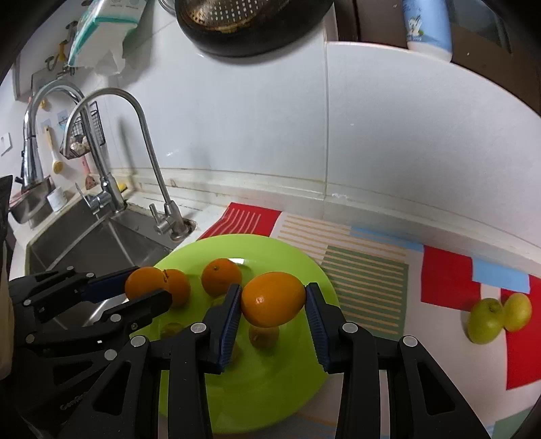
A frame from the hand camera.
[request] how far away is the spot at pixel (200,112) from the camera in this shot
Report lengths in mm.
[reply] 279mm
[request] How far is it from the spot at pixel (132,274) over to the spot at pixel (200,112) (mm)?
[reply] 269mm
[request] How far off is the spot at pixel (437,190) from the spot at pixel (433,129) (mm)?
[reply] 77mm
[request] the spot at pixel (437,190) or the spot at pixel (433,129) nearer to camera
[reply] The spot at pixel (433,129)
